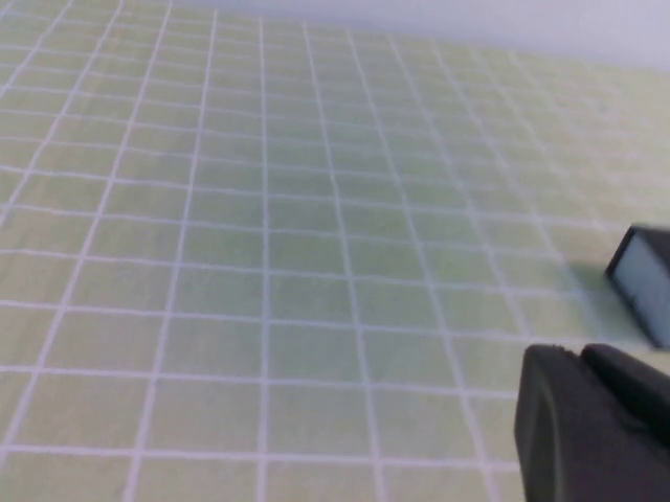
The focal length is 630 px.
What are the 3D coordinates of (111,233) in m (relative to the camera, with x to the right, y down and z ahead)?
(-0.131, -0.015, 0.378)

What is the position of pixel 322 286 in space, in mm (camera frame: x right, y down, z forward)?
(-5, 16, 369)

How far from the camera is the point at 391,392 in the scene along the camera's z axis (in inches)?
12.20

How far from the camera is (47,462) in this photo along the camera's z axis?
0.821 feet

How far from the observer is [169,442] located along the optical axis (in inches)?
10.50

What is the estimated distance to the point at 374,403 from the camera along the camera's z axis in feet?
0.995

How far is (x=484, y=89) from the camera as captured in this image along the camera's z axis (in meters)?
0.681

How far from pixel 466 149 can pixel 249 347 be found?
315 millimetres

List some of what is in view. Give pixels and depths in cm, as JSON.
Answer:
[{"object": "case", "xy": [643, 276], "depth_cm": 38.6}]

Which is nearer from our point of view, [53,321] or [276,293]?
[53,321]

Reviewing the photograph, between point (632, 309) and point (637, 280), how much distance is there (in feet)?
0.058

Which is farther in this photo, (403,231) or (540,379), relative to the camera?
(403,231)

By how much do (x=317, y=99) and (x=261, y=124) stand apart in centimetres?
8.5

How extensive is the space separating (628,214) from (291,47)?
1.298 feet

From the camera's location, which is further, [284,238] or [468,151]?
[468,151]

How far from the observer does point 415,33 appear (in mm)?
794

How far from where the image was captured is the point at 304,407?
11.57 inches

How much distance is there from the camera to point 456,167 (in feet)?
1.710
